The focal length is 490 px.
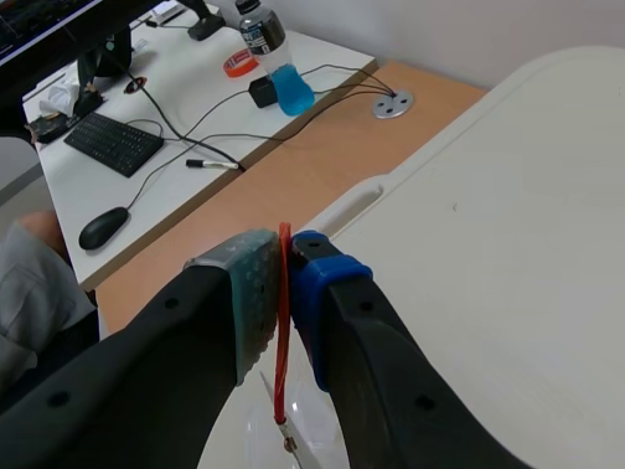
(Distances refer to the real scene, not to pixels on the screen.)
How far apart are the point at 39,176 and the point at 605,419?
336.5 cm

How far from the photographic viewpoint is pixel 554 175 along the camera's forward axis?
0.332m

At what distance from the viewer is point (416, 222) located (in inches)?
14.00

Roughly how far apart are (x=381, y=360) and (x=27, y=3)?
4.138 ft

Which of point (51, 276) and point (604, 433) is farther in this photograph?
point (51, 276)

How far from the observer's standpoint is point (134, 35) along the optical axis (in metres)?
1.675

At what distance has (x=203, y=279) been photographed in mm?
97

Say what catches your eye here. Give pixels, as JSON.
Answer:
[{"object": "thin orange handle", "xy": [280, 379]}]

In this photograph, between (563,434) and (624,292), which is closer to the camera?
(563,434)

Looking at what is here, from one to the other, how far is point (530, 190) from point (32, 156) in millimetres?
3228

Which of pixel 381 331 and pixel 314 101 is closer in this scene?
pixel 381 331

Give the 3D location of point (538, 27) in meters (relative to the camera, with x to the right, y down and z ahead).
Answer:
(0.285, -0.260, 0.598)

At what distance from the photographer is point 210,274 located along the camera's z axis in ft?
0.325

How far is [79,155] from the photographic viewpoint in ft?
3.927

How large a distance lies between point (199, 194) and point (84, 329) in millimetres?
574

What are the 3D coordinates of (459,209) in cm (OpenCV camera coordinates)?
(10.6, -1.8, 34.8)

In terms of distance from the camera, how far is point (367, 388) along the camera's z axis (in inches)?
2.84

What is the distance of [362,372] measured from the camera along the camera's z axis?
0.076 m
